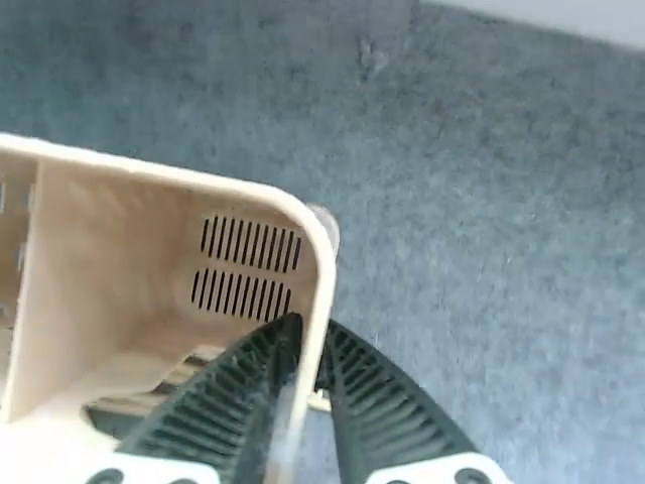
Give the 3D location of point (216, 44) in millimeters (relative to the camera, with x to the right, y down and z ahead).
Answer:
(-75, -125, 290)

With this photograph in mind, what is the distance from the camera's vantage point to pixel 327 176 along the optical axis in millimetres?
273

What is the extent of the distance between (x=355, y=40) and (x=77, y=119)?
179mm

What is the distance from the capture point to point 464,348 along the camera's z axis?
254mm

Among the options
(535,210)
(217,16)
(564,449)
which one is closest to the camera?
(564,449)

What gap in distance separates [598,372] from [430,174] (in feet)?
0.475

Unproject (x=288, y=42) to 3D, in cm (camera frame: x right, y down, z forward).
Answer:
(-2.9, -12.8, 29.2)

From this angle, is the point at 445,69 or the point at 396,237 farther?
the point at 445,69

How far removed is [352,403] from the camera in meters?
0.094

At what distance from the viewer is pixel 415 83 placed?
0.947 ft

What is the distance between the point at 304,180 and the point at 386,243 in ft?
0.201

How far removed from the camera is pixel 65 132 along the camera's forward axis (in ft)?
0.899

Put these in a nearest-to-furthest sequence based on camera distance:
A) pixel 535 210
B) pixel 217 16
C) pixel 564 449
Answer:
pixel 564 449, pixel 535 210, pixel 217 16

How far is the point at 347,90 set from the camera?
0.938 ft

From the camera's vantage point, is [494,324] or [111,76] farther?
[111,76]

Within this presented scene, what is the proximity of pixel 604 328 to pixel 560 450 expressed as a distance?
2.82 inches

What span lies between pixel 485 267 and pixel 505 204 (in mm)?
41

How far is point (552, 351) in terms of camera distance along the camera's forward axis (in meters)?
0.255

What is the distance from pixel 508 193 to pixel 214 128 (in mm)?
182

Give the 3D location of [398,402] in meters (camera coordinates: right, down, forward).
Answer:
(0.013, 0.033, 0.094)

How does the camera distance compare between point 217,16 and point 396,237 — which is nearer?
point 396,237

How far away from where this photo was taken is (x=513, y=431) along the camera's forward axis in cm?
24.5

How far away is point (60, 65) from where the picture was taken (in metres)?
0.284
